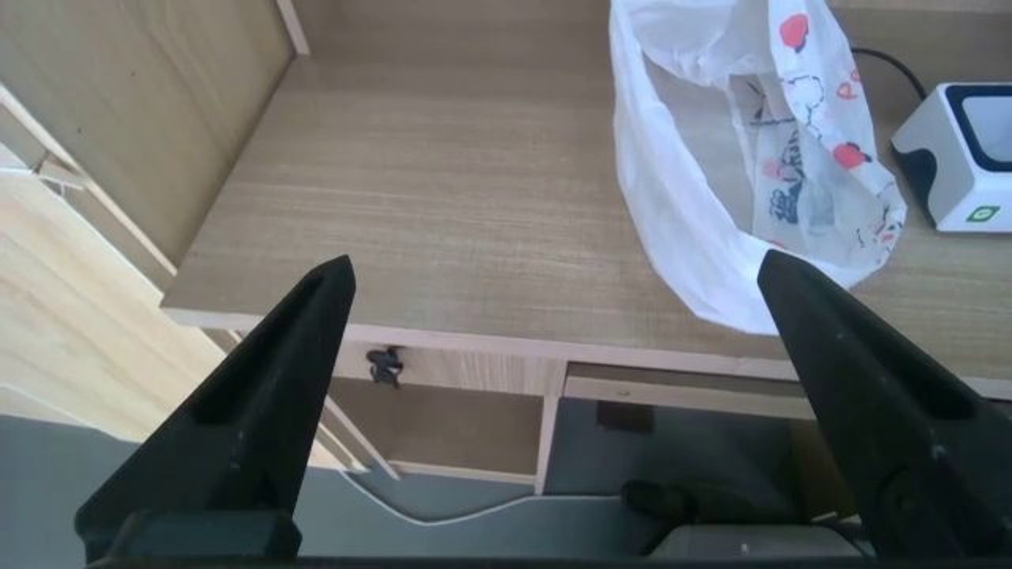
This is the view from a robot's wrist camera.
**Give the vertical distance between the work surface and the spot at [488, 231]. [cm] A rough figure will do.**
0

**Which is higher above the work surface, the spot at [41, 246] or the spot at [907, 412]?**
spot at [907, 412]

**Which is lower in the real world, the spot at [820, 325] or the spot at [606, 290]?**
spot at [606, 290]

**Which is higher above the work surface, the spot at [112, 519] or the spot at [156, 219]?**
spot at [112, 519]

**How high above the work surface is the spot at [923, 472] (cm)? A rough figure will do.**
26

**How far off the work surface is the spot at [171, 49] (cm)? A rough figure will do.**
10

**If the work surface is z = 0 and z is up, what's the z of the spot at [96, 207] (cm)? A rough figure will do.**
6

